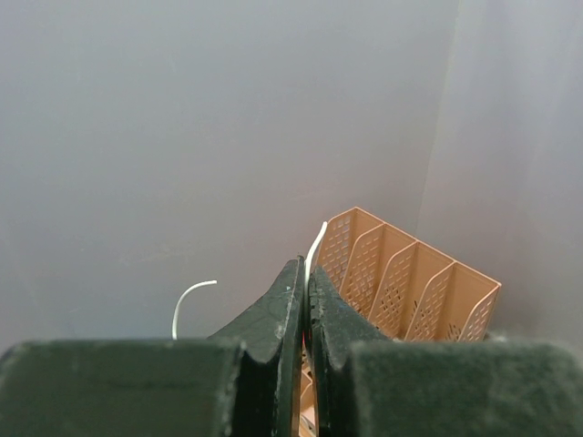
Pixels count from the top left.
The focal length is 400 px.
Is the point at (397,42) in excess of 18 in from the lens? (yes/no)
yes
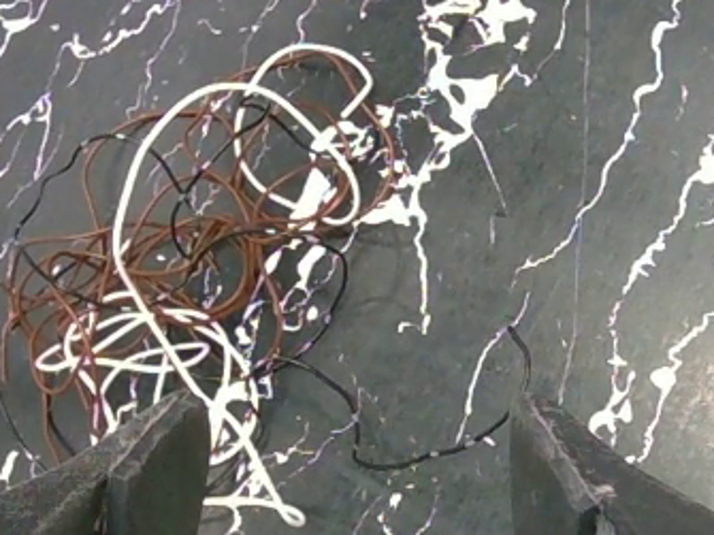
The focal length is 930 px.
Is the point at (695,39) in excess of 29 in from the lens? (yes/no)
no
